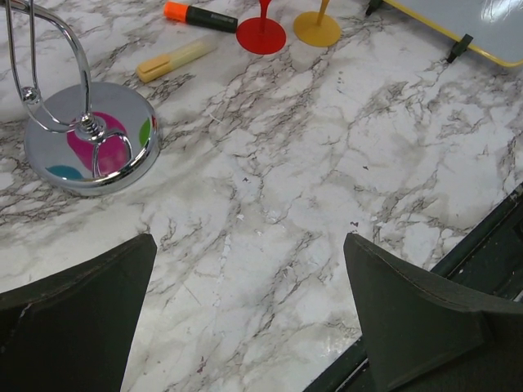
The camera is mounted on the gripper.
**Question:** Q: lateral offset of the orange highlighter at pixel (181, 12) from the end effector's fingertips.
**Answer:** left by 11.2 centimetres

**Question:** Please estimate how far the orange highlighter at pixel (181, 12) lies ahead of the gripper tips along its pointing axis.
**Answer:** around 41.8 centimetres

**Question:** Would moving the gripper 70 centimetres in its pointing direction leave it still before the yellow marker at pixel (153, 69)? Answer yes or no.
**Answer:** no

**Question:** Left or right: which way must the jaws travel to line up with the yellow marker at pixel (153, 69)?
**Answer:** left

